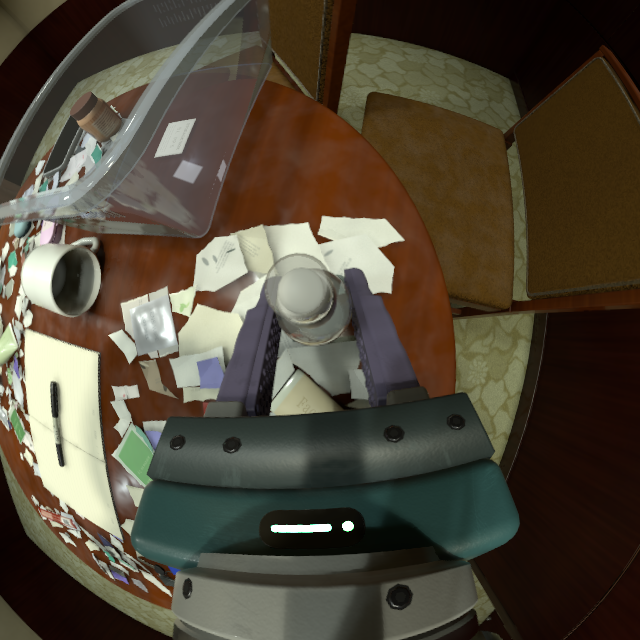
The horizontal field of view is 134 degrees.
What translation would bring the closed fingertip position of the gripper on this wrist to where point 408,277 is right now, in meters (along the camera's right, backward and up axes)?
(0.082, -0.066, 0.016)

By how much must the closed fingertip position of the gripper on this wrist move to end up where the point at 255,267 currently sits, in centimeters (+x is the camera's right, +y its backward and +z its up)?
(-5.4, -6.8, 2.5)

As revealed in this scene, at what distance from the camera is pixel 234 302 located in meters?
0.24

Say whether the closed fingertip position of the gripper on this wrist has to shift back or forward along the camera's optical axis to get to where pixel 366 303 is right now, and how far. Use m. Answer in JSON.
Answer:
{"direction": "back", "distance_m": 0.044}

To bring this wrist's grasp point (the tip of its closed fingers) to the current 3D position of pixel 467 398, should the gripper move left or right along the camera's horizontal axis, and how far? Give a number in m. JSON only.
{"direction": "right", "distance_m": 0.040}

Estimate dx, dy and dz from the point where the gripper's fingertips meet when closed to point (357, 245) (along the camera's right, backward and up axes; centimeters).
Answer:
(3.6, -6.5, 4.3)

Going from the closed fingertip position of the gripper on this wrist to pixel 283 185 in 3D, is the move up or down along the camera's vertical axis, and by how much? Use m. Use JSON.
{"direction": "up", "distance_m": 0.107}

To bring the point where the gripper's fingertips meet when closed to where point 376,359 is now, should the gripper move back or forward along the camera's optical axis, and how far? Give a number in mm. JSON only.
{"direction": "back", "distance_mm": 74}

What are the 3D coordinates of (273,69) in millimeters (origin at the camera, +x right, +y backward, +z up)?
(-134, -549, 724)

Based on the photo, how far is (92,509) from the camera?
23.3 centimetres

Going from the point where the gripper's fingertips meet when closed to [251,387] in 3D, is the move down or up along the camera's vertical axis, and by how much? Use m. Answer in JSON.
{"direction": "down", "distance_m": 0.044}

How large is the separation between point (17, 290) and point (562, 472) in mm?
1502

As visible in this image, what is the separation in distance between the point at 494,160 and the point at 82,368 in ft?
2.99

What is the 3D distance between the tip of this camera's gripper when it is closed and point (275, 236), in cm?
9.4

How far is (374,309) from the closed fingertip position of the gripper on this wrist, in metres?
0.06

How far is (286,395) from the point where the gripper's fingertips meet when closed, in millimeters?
109

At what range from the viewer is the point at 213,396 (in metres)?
0.23

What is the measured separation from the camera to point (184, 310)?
0.780 feet

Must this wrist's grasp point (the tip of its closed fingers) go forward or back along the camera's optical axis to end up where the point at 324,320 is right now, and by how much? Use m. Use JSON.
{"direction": "back", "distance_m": 0.074}

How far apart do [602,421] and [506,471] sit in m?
0.53
